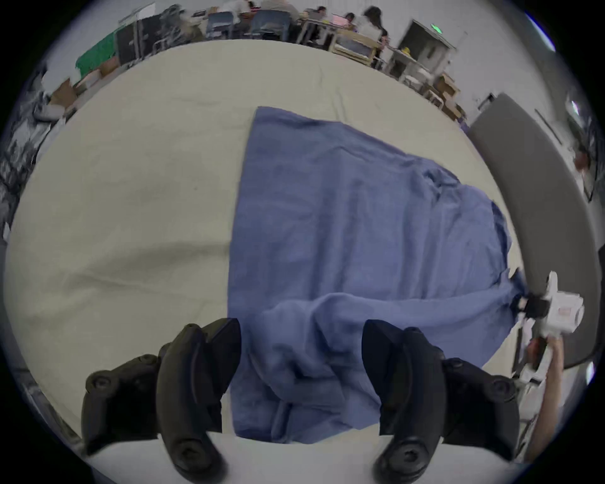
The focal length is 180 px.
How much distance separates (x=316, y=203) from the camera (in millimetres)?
178

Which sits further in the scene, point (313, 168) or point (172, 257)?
point (313, 168)

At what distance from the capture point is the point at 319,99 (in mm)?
260

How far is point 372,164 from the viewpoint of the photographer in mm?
219

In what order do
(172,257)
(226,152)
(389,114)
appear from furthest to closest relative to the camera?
(389,114) → (226,152) → (172,257)

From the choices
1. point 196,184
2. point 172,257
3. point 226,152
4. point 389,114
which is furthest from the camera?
point 389,114

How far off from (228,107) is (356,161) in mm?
201

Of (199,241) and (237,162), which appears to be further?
(237,162)

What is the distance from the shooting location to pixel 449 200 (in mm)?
240

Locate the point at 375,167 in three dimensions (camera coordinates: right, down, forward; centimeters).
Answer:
(9.9, -10.4, 21.9)

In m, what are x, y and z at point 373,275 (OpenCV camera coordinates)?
(0.072, 0.033, 0.172)

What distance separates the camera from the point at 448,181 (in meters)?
0.25

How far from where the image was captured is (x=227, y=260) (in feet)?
0.43

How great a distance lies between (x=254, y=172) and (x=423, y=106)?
85.6 centimetres

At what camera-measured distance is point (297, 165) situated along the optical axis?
0.18 m

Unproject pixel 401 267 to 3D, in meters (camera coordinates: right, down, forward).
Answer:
(0.112, 0.028, 0.182)

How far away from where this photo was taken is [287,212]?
6.41 inches

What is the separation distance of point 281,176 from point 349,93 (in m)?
0.34

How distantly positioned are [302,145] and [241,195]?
0.10 metres

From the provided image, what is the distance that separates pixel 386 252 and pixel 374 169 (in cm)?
11.5

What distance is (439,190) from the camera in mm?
241

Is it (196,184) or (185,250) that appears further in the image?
(196,184)
